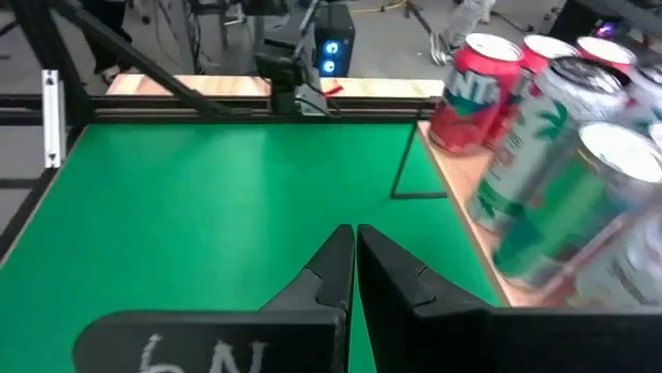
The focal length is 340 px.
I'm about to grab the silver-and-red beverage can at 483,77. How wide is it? 2.4 inches
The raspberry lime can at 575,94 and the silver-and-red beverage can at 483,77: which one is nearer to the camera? the raspberry lime can
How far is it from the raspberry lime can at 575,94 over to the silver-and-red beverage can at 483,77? 4.4 inches
